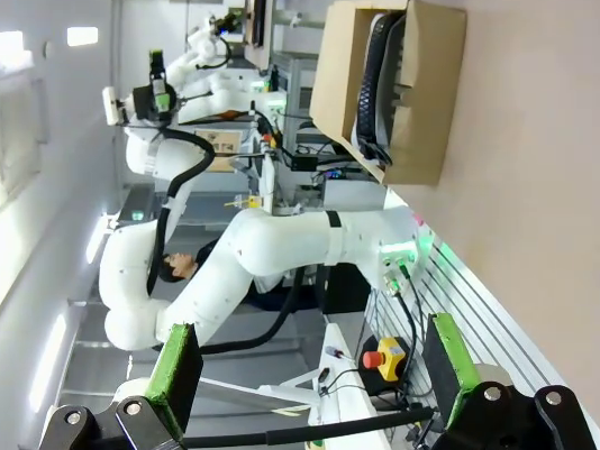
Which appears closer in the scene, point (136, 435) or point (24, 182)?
point (136, 435)

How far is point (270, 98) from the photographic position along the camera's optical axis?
92.95 inches

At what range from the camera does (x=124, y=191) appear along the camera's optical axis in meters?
5.447

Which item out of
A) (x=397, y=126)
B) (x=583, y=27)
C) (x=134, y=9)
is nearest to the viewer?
(x=583, y=27)

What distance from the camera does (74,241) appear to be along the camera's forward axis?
3886 mm

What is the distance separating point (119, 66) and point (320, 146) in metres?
3.969

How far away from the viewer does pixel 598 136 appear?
0.277 metres

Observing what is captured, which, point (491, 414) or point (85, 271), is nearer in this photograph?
point (491, 414)

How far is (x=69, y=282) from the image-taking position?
365.5 cm

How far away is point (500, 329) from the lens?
598 millimetres

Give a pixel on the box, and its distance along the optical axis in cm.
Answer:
(433, 94), 47.8 cm

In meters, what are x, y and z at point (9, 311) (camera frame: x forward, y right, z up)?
(2.405, -2.107, -0.634)

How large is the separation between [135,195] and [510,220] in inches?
221.25

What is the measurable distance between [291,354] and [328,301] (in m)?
1.825

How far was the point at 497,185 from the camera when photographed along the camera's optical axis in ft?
1.386

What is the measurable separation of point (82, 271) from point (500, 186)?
4586mm

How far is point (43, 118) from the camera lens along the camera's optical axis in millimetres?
3006

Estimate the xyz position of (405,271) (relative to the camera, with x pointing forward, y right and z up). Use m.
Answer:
(0.846, 0.223, -0.097)
